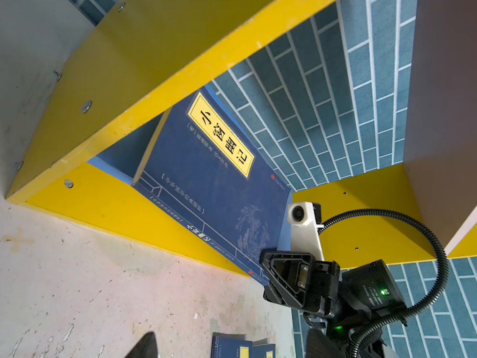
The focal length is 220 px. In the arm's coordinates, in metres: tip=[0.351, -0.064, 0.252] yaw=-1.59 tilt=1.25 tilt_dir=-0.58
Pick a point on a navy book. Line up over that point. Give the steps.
Navy book: at (189, 159)
Where the gripper would land: (8, 338)
Gap right in the image ≈ 0.029 m
Gap up in the image ≈ 0.134 m
Image right, in the arm's axes = (cos(yaw), sin(yaw)) = (cos(-1.59), sin(-1.59)) = (-0.019, -1.000)
Image up, in the arm's axes = (-sin(yaw), cos(yaw)) = (1.000, -0.019)
Move = gap right · image right + gap up · image up = 0.029 · (-0.019, -1.000) + 0.134 · (1.000, -0.019) = (0.133, -0.032) m
Target = tip + move = (0.351, -0.064) + (0.133, -0.032) = (0.484, -0.096) m
Length of the move = √(0.133² + (-0.032)²) = 0.137 m
Already lined up (within 0.02 m)? 0.137 ≥ 0.02, so no
